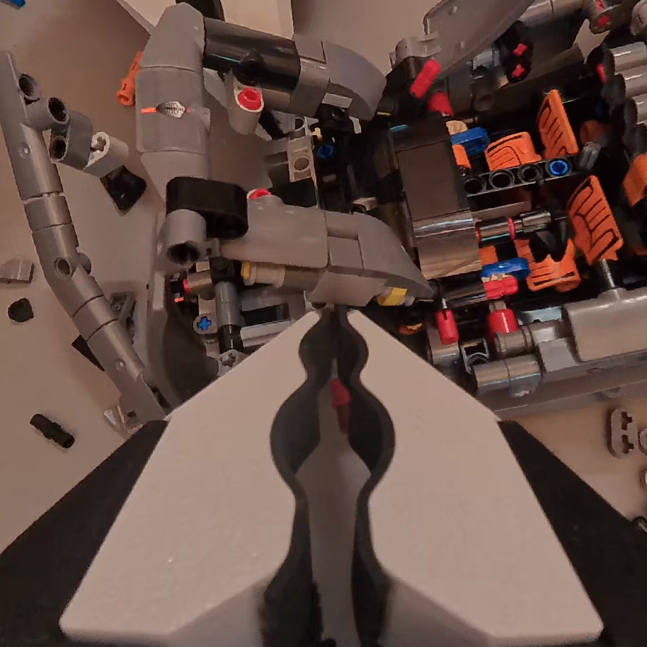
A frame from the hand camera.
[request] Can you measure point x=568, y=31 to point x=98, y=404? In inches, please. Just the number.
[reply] 7.5
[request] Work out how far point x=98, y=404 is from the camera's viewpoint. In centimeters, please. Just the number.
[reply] 20.0
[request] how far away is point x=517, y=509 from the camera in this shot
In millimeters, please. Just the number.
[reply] 77
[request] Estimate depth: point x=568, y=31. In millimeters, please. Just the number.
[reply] 170
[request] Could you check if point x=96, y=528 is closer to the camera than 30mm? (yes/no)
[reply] no
